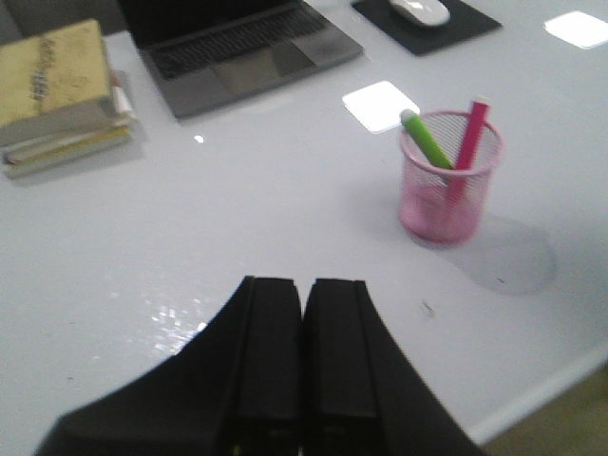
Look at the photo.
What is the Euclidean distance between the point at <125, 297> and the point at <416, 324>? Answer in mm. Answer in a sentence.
A straight line from the point at <125, 297> to the point at <416, 324> would be 272 millimeters long.
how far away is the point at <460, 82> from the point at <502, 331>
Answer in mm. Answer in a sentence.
The Euclidean distance from the point at <502, 331> to the point at <460, 82> measures 381 millimeters.
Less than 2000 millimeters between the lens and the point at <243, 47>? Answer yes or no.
yes
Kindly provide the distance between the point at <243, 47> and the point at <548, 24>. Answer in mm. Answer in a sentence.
The actual distance between the point at <243, 47> and the point at <548, 24> is close to 479 millimeters.
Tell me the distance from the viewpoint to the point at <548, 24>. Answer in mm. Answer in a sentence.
The point at <548, 24> has a depth from the camera of 734 millimeters.
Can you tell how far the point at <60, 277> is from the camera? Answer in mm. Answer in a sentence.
Looking through the camera, the point at <60, 277> is about 471 millimeters away.
